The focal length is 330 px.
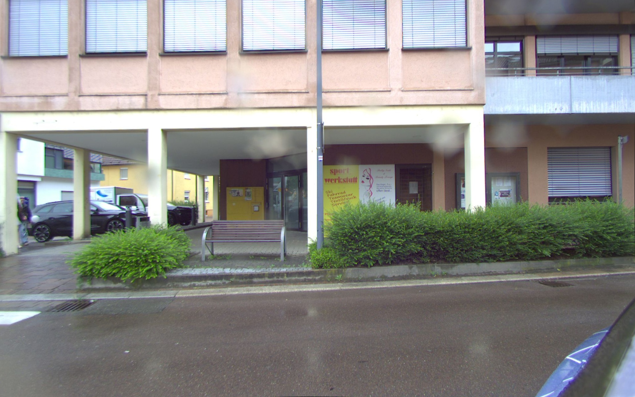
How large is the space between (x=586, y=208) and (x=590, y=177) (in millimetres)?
4195

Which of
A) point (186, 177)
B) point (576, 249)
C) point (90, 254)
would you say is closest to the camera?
point (90, 254)

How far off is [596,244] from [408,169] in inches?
221

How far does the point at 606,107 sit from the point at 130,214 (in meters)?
15.4

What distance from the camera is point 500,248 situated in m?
6.86

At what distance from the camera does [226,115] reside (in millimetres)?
8157

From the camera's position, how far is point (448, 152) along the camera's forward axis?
1070 centimetres

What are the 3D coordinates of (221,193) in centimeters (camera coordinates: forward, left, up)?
(1406, 391, 5)

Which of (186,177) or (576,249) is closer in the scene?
(576,249)

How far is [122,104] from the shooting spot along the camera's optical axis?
26.7 ft

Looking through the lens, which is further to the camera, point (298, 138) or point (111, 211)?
point (111, 211)

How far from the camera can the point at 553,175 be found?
35.1ft

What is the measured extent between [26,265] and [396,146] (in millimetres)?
10078

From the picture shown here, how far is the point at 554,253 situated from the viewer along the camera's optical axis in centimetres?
741

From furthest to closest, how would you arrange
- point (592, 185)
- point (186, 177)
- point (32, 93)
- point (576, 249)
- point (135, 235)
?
point (186, 177) > point (592, 185) > point (32, 93) > point (576, 249) > point (135, 235)

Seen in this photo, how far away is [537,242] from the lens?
696 cm

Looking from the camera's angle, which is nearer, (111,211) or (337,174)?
(337,174)

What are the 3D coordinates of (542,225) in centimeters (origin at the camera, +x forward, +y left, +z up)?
(698, -486, -62)

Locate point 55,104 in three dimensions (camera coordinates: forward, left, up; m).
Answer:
(8.17, 6.41, 2.15)

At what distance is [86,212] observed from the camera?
1107cm

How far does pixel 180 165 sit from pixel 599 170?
17244 mm

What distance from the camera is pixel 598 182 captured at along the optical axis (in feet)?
35.0

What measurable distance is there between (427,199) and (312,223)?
5189 millimetres
